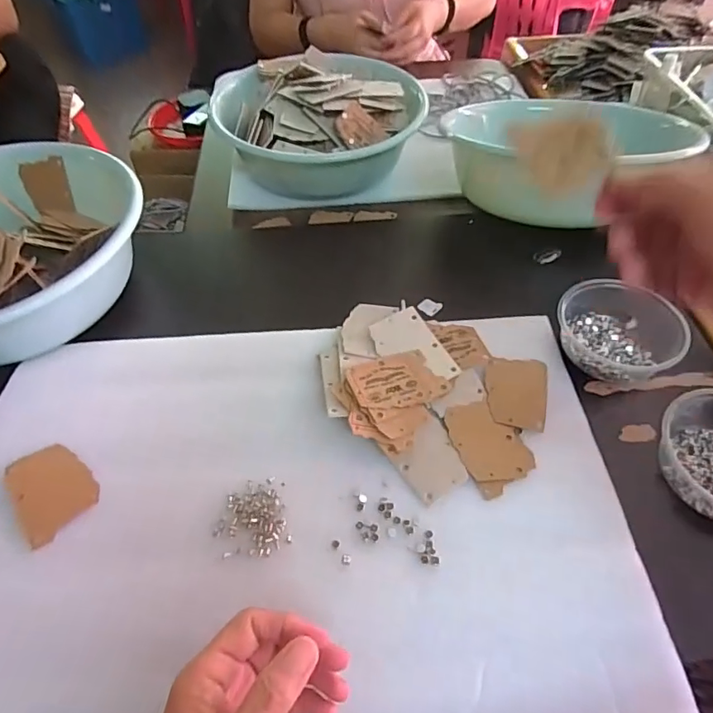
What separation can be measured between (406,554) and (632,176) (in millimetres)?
284

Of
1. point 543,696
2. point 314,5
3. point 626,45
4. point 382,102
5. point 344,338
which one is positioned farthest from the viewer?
point 314,5

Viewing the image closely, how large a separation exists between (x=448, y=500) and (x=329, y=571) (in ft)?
0.344

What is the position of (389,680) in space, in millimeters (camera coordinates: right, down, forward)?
(21, 207, 321)

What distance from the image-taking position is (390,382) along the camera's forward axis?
0.438m

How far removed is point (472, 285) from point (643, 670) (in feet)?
1.356

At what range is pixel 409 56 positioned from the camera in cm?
100.5

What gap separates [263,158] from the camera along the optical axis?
0.690m

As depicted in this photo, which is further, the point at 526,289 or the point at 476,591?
the point at 526,289

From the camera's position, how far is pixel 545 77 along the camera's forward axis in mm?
948

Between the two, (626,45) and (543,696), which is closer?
(543,696)

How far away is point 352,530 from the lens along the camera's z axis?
0.379 meters

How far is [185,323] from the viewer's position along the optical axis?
0.621 meters

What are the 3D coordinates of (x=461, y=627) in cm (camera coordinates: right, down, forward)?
(7.1, 18.3, 33.8)

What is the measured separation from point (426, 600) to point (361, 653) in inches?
2.19

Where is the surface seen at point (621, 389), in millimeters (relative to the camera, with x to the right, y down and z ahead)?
(247, 30, 467)

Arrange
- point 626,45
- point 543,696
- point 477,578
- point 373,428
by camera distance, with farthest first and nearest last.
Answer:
point 626,45, point 373,428, point 477,578, point 543,696

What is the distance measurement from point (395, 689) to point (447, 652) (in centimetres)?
4.1

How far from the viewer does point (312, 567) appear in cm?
36.3

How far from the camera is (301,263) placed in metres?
0.717

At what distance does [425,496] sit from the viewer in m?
0.393

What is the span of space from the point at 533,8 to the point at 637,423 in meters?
2.050
